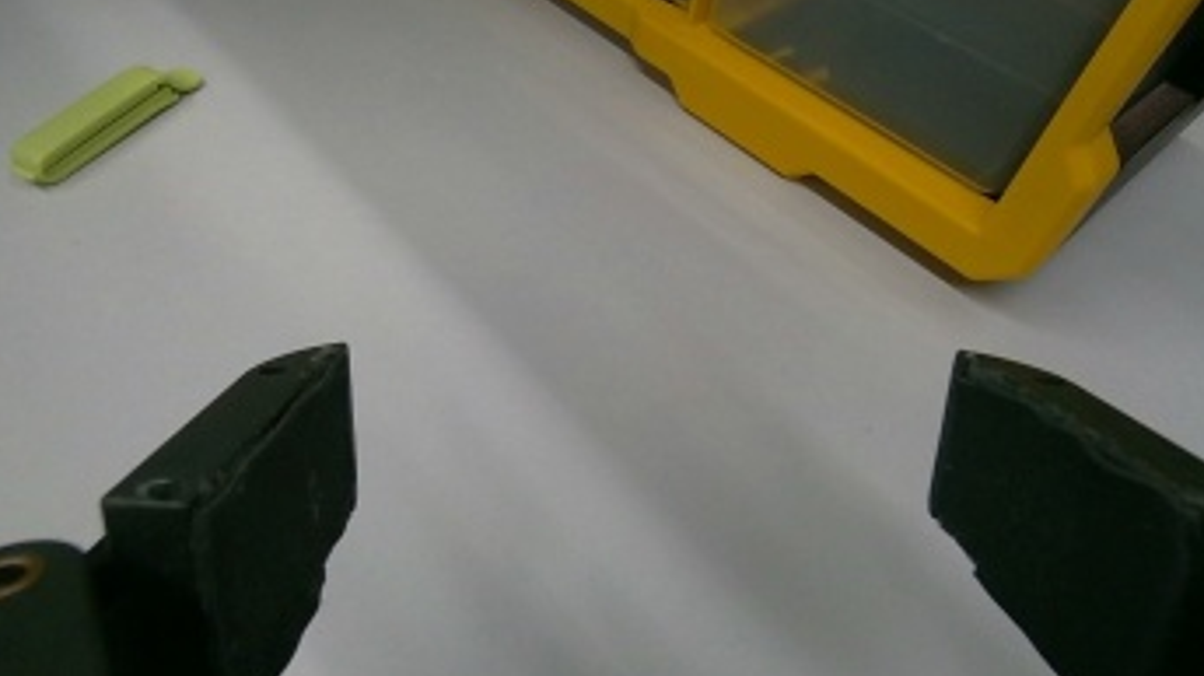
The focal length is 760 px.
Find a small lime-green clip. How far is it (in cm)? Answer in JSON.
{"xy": [141, 92], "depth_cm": 24.7}
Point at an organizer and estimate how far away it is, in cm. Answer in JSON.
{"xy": [950, 57], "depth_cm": 20.5}
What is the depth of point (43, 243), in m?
0.221
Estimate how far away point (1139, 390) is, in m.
0.206
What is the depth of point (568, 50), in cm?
29.3
